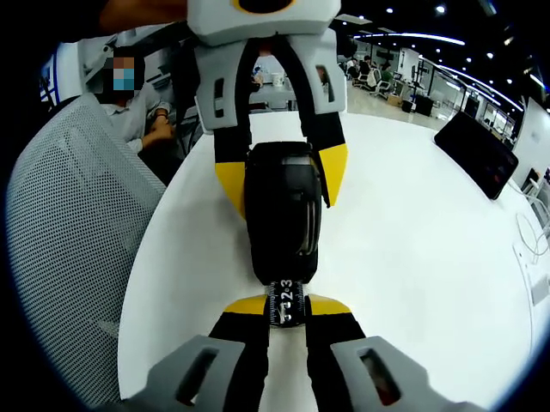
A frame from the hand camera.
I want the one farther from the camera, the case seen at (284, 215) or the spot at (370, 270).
the spot at (370, 270)
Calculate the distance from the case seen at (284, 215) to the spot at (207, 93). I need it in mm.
91 millimetres
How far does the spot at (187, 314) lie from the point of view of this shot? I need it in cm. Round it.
12 centimetres
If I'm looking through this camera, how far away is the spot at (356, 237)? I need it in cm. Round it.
16 centimetres
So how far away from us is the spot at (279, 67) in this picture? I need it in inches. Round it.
33 inches
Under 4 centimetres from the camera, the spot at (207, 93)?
no
